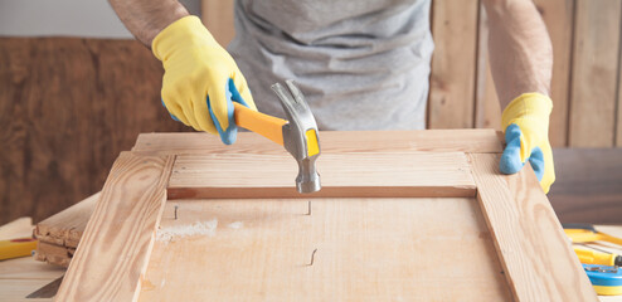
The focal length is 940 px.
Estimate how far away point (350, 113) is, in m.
1.579
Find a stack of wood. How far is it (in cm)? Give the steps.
Position in the image: (63, 232)
Edge pixels: (42, 261), (97, 193)
Size in the image = √((97 − 42)² + (261 − 193)²) = 87 px
Real size ≈ 11.8 cm
Depth = focal length × real size ÷ size in the image = 940 × 11.8 ÷ 87 = 127.5 cm
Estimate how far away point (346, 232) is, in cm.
110.8
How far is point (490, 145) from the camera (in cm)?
123.0
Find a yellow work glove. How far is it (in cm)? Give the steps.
Position in the image: (199, 78)
Edge pixels: (171, 24), (232, 142)
Size in the image = √((232 − 171)² + (142 − 24)²) = 133 px
Real size ≈ 17.3 cm
Depth = focal length × real size ÷ size in the image = 940 × 17.3 ÷ 133 = 122.3 cm
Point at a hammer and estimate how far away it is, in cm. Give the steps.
Position in the image: (288, 132)
Edge pixels: (272, 86), (320, 188)
Size in the image = √((320 − 272)² + (188 − 86)²) = 113 px
Real size ≈ 12.8 cm
Depth = focal length × real size ÷ size in the image = 940 × 12.8 ÷ 113 = 106.5 cm
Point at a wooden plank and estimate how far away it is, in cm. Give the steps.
Position in the image: (331, 142)
Edge pixels: (135, 145), (500, 142)
Size in the image = √((500 − 135)² + (145 − 142)²) = 365 px
Real size ≈ 48.4 cm
Depth = focal length × real size ÷ size in the image = 940 × 48.4 ÷ 365 = 124.6 cm
